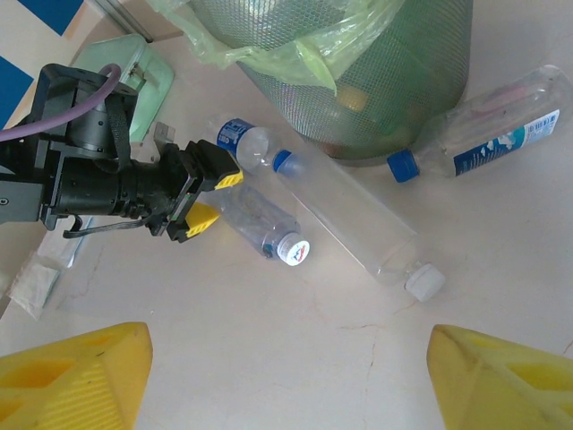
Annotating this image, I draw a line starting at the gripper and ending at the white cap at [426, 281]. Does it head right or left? Right.
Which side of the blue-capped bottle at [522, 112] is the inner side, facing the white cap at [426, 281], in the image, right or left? Left.
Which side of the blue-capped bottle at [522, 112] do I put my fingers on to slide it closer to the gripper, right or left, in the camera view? Right.
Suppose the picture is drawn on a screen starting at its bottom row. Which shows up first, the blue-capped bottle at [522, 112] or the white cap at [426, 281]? The white cap.
